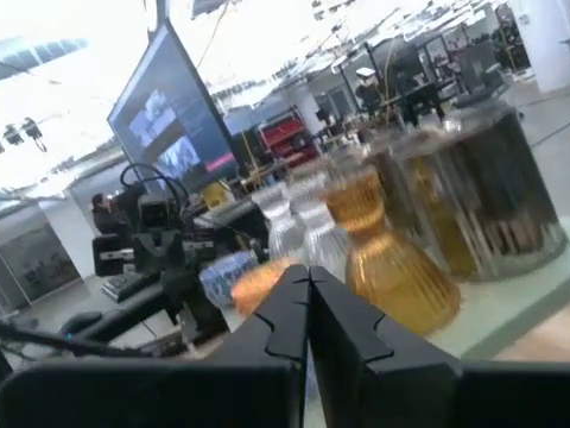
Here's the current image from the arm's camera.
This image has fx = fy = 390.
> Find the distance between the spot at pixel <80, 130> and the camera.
~395.5 cm.
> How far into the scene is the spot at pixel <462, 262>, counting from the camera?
~24.5 cm.
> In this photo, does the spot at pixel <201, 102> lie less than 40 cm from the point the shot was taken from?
Nope.
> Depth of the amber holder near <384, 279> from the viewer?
~22.6 cm.
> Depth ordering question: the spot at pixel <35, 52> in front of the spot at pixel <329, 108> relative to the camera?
Yep.
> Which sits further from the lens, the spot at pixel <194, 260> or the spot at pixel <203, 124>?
The spot at pixel <203, 124>.
